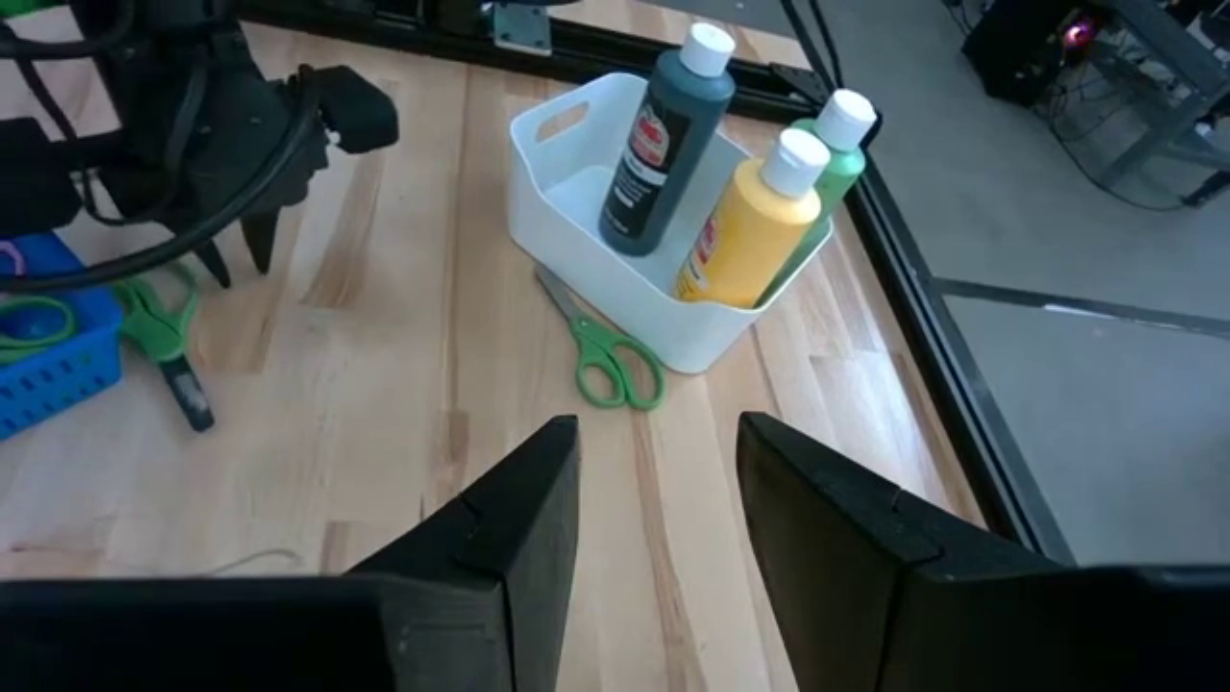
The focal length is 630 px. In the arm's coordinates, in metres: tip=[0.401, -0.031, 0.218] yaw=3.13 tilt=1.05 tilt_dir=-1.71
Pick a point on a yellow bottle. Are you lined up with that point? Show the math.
Yellow bottle: at (765, 212)
Spot straight below the gripper: below the picture
Offset right in the picture ≈ 0.086 m
Offset up in the picture ≈ 0.190 m
Picture right, in the arm's axes = (cos(yaw), sin(yaw)) = (cos(3.13), sin(3.13)) = (-1.000, 0.012)
Picture up, in the arm's axes = (-sin(yaw), cos(yaw)) = (-0.012, -1.000)
Move = offset right × picture right + offset up × picture up = 0.086 × (-1.000, 0.012) + 0.190 × (-0.012, -1.000) = (-0.088, -0.189) m
Goal = tip + move = (0.401, -0.031) + (-0.088, -0.189) = (0.313, -0.220) m
Length of the move = √((-0.088)² + (-0.189)²) = 0.208 m
Lined up (within 0.02 m)? 0.208 ≥ 0.02, so no
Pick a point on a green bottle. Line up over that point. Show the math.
Green bottle: at (842, 123)
Spot straight below the gripper: below the picture
Offset right in the picture ≈ 0.133 m
Offset up in the picture ≈ 0.256 m
Picture right, in the arm's axes = (cos(yaw), sin(yaw)) = (cos(3.13), sin(3.13)) = (-1.000, 0.012)
Picture up, in the arm's axes = (-sin(yaw), cos(yaw)) = (-0.012, -1.000)
Move = offset right × picture right + offset up × picture up = 0.133 × (-1.000, 0.012) + 0.256 × (-0.012, -1.000) = (-0.136, -0.254) m
Goal = tip + move = (0.401, -0.031) + (-0.136, -0.254) = (0.265, -0.285) m
Length of the move = √((-0.136)² + (-0.254)²) = 0.288 m
Already lined up (within 0.02 m)? 0.288 ≥ 0.02, so no
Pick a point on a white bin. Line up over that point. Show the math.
White bin: at (565, 162)
Spot straight below the gripper: below the picture
Offset right in the picture ≈ -0.004 m
Offset up in the picture ≈ 0.345 m
Picture right, in the arm's axes = (cos(yaw), sin(yaw)) = (cos(3.13), sin(3.13)) = (-1.000, 0.012)
Picture up, in the arm's axes = (-sin(yaw), cos(yaw)) = (-0.012, -1.000)
Move = offset right × picture right + offset up × picture up = -0.004 × (-1.000, 0.012) + 0.345 × (-0.012, -1.000) = (0.000, -0.345) m
Goal = tip + move = (0.401, -0.031) + (0.000, -0.345) = (0.401, -0.376) m
Length of the move = √(0.000² + (-0.345)²) = 0.345 m
Already lined up (within 0.02 m)? 0.345 ≥ 0.02, so no
